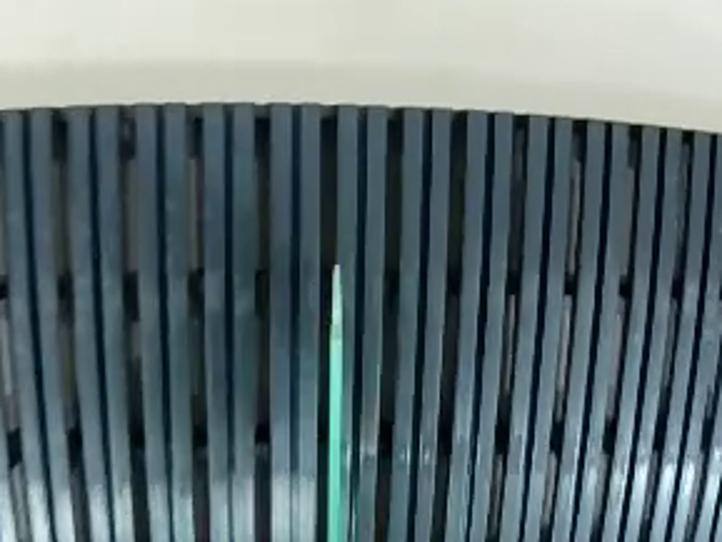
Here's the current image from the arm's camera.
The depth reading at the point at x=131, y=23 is two hundred twenty-two millimetres.
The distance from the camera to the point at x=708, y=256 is two hundred thirty-four millimetres.
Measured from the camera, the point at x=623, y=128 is two hundred twenty-four millimetres away.
